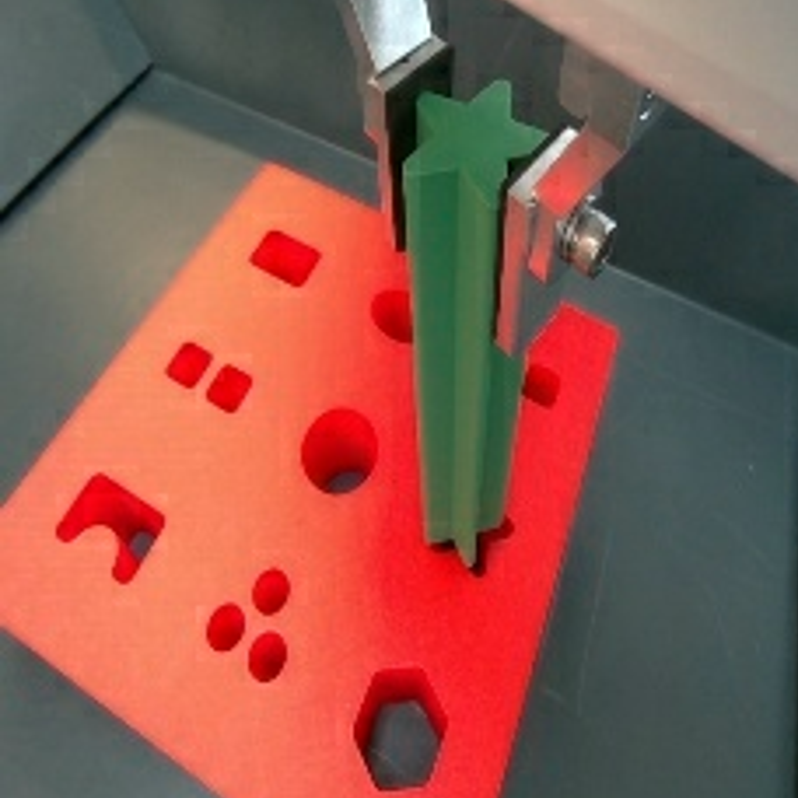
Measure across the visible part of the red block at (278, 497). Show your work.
Real size ~ 22.9 cm
Edge pixels: (86, 403), (541, 627)
Size in the image = sqrt((541 - 86)**2 + (627 - 403)**2) = 507 px
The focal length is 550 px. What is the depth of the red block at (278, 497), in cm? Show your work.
Depth = focal length * real size / size in the image = 550 * 22.9 / 507 = 24.8 cm
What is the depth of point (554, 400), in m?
0.296
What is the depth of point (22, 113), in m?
0.395
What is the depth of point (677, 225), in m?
0.352
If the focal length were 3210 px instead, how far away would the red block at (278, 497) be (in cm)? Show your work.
Depth = focal length * real size / size in the image = 3210 * 22.9 / 507 = 145.0 cm
